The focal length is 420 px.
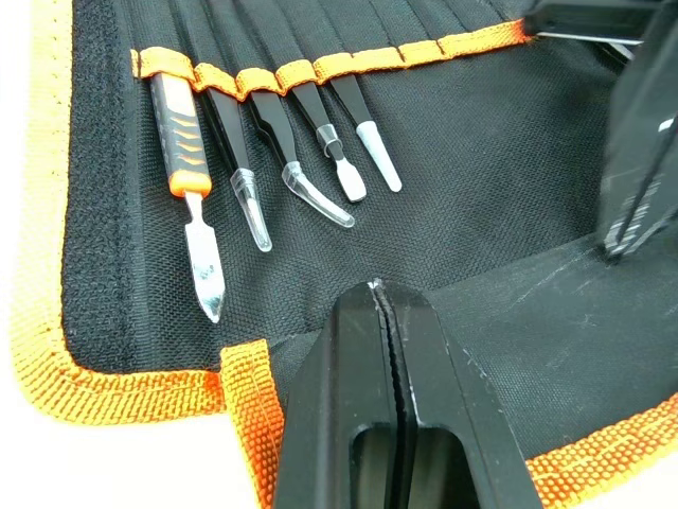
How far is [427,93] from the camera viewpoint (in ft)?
0.47

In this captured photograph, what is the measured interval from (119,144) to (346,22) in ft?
0.30

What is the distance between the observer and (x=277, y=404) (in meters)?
0.08

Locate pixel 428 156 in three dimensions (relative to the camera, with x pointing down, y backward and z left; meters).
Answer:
(-0.029, -0.126, -0.027)

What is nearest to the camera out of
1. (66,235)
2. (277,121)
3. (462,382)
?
(462,382)

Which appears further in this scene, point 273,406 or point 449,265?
point 449,265

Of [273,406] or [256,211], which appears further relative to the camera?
[256,211]

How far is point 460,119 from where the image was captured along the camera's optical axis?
0.14m

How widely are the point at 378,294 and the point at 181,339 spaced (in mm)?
44

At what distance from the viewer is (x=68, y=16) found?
0.12 metres

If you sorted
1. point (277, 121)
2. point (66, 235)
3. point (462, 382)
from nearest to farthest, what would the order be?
1. point (462, 382)
2. point (66, 235)
3. point (277, 121)

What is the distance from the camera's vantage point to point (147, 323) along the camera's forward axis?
88 mm

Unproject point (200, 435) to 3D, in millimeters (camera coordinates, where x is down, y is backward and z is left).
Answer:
(35, -81, 27)

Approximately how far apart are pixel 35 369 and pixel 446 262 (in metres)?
0.09

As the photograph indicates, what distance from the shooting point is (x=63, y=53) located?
4.60 inches

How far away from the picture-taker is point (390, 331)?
0.08 m

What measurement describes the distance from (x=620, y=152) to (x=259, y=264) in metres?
0.09

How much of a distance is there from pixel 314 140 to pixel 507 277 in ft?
0.23

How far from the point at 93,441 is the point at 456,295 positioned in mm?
85

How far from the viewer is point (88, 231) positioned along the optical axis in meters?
0.10

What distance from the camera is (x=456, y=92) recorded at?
0.469 ft

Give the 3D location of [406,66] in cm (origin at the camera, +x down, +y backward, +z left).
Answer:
(-6.5, -14.5, -2.4)
